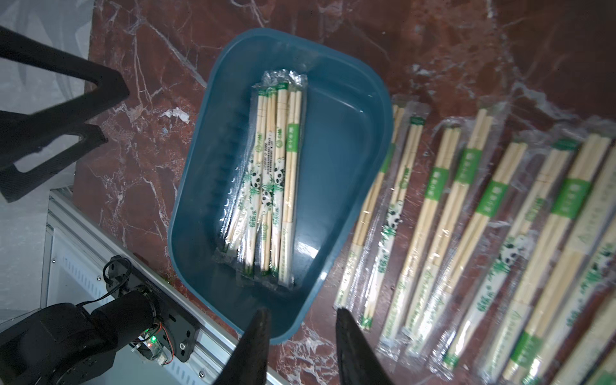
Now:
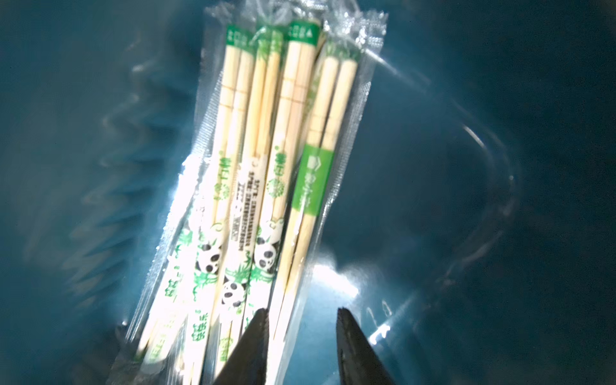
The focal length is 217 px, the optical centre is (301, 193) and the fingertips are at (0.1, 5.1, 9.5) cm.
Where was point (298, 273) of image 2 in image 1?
[291, 181]
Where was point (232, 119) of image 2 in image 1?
[261, 120]
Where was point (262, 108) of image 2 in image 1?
[271, 114]
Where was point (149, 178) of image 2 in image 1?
[233, 151]
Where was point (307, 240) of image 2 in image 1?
[295, 164]
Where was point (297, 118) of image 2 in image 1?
[284, 115]
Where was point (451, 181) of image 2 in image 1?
[349, 128]
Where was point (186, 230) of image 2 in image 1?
[247, 172]
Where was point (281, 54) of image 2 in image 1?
[276, 94]
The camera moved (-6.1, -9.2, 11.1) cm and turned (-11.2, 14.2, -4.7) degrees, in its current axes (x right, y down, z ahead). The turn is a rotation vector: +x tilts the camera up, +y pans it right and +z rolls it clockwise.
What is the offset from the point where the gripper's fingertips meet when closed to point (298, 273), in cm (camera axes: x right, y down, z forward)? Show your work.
Same point in image 1: (291, 181)
Lens distortion: small
Corrected for the turn = (291, 181) rotated by (11.2, -14.2, 4.7) degrees = (237, 133)
Parallax in y = 133 - 273 = -140 px
Pixels from centre = 133 - 193 = -60 px
Depth = (focal length * move down - pixels from centre * move ahead) / parallax = (217 * (-9.2) - (-60) * 11.1) / (-140) = (-1996.4 - (-666)) / (-140) = -1330.4 / (-140) = 9.5 cm
Right of the camera ≈ -0.1 cm
Down from the camera ≈ 3.3 cm
Offset = (right, down, depth) - fingertips = (-0.1, 3.3, 9.5) - (0.1, 5.1, 9.5) = (-0.2, -1.8, 0.0) cm
Would the fingertips close on that exact spot? maybe
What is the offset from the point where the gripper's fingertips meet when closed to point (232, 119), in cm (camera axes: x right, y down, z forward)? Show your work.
Same point in image 1: (261, 120)
Lens distortion: small, but non-square pixels can throw off triangulation
Estimated depth ≈ 8.3 cm
Right of the camera ≈ -2.6 cm
Down from the camera ≈ -2.6 cm
Offset = (right, down, depth) - fingertips = (-2.6, -2.6, 8.3) - (0.1, 5.1, 9.5) = (-2.7, -7.7, -1.2) cm
Would the fingertips close on that exact spot? no
